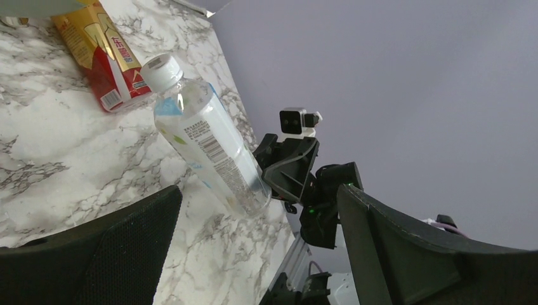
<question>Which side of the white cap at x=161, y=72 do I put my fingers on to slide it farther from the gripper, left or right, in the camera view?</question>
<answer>right</answer>
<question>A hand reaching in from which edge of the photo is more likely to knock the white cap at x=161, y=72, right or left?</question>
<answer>left</answer>
